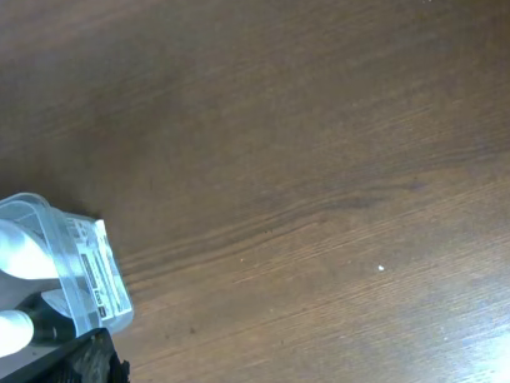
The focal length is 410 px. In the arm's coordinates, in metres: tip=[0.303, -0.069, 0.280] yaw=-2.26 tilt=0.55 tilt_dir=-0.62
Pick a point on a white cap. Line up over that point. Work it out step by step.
White cap: pixel (5, 328)
Going straight down, the gripper lands at: (324, 277)
Offset right in the picture ≈ -0.223 m
Offset up in the picture ≈ -0.031 m
Picture right, in the arm's axes = (cos(yaw), sin(yaw)) = (cos(-2.26), sin(-2.26)) = (-0.636, -0.772)
Picture up, in the arm's axes = (-sin(yaw), cos(yaw)) = (0.772, -0.636)
Move = offset right × picture right + offset up × picture up = -0.223 × (-0.636, -0.772) + (-0.031) × (0.772, -0.636) = (0.118, 0.192) m
New position = tip + move = (0.303, -0.069) + (0.118, 0.192) = (0.421, 0.123) m
Length of the move = √(0.118² + 0.192²) = 0.225 m
Lined up before moving (within 0.02 m)? 0.225 ≥ 0.02, so no
